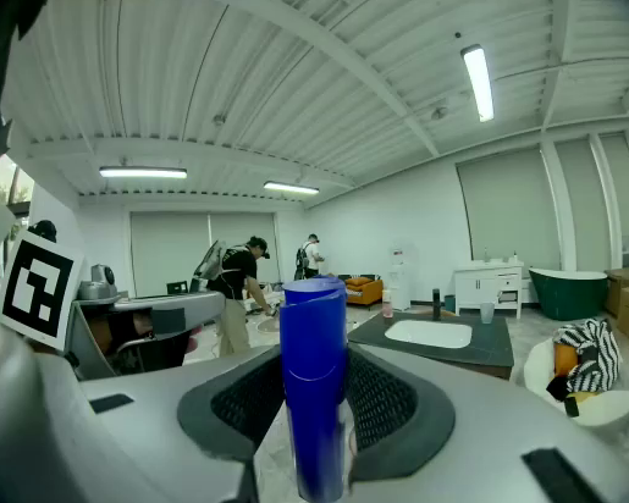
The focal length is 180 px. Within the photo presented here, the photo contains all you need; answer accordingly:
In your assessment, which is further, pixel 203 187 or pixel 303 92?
pixel 203 187

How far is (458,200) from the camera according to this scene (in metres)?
2.60

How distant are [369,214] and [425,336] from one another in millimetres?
3426

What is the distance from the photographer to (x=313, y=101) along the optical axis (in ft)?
5.49

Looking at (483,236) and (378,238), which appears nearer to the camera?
(483,236)

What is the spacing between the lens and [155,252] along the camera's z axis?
3.31 meters

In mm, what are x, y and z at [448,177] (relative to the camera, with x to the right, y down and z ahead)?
(2338, -1313, 2673)

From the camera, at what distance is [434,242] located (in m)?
2.98

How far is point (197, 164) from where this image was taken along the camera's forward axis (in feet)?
8.29

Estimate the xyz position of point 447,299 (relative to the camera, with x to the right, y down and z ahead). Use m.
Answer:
(2.147, 0.771, 2.522)

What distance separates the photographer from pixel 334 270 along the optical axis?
490.9 centimetres

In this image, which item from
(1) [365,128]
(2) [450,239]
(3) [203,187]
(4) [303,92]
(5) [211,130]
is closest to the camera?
(4) [303,92]

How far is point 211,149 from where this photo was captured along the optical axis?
6.953 ft

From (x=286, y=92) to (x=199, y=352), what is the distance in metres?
3.52

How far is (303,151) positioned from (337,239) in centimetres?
250.8

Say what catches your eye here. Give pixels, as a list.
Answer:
- blue bottle (314, 375)

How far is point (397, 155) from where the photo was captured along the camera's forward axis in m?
2.98

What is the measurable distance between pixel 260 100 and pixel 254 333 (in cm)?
331.7
